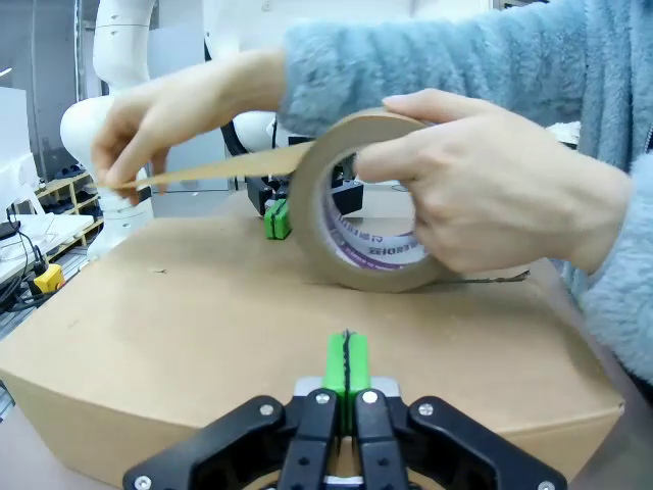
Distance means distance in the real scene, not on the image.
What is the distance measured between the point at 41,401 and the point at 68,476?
0.094 m

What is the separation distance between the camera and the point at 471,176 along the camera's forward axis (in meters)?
0.157

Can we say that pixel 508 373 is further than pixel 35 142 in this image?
No

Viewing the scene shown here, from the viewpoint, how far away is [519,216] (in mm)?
153

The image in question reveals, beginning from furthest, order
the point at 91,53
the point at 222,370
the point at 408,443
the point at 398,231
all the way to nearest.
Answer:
the point at 91,53 > the point at 398,231 > the point at 222,370 > the point at 408,443

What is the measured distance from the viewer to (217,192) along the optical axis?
12.551 feet

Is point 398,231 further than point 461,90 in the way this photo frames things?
Yes

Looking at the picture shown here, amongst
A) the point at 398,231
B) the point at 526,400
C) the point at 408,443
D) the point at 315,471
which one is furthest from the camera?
the point at 398,231

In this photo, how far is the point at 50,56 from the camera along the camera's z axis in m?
2.138

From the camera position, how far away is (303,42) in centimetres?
22.6

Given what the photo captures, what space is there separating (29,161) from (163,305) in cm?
116.1

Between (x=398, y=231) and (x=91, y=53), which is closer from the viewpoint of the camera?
(x=398, y=231)

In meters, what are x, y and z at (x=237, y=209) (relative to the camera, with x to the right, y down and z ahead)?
(-0.175, -0.088, 0.693)

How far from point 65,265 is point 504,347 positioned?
0.999 metres

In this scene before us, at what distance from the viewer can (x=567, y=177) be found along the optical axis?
0.142m

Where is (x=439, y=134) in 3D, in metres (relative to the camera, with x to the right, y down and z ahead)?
(0.054, -0.058, 0.164)

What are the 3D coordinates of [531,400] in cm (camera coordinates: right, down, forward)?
(9.4, 6.7, 14.0)

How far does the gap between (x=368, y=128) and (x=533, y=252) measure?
110 millimetres

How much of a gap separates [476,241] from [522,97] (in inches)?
7.08

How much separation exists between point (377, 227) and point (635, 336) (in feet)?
0.753

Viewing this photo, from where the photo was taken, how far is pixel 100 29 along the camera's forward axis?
0.469 m

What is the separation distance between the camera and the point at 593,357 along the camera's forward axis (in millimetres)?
159

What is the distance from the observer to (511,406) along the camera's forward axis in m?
0.139
